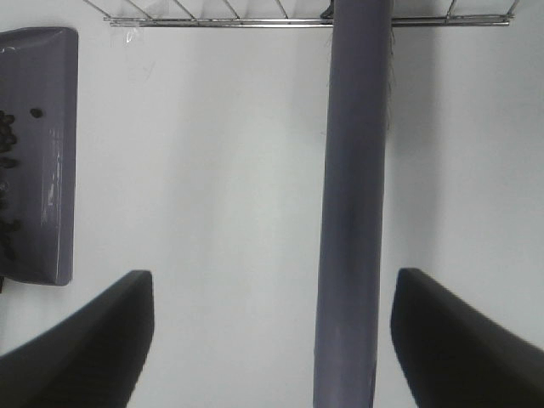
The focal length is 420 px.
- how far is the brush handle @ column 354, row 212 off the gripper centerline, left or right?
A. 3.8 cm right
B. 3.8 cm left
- A
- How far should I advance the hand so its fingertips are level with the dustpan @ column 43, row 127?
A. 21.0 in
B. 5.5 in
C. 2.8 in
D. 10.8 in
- D
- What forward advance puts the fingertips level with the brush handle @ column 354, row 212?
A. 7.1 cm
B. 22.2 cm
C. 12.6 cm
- A
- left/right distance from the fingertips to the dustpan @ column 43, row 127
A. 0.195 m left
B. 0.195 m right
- A
